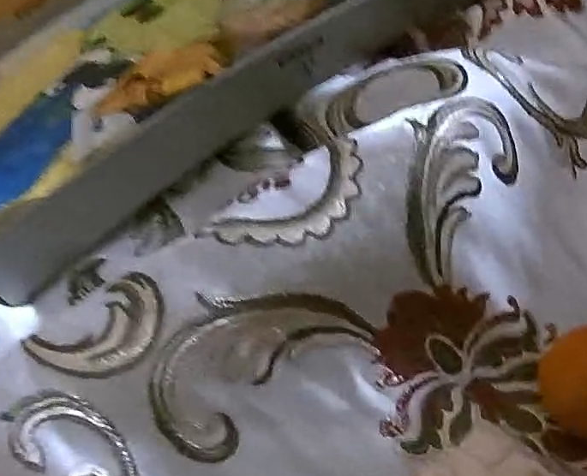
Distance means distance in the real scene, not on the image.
**Question:** Measure pixel (560, 263) to pixel (30, 424), straight line.
**Answer:** approx. 193 millimeters

**Question:** What's the range from the camera to pixel (560, 263)?
**Answer:** approx. 226 millimeters

**Question:** How much distance separates the camera from pixel (255, 215)?
**Answer:** approx. 197 millimeters

**Question:** Can you estimate how far pixel (255, 215) is from pixel (514, 210)?
**Answer:** approx. 93 millimeters

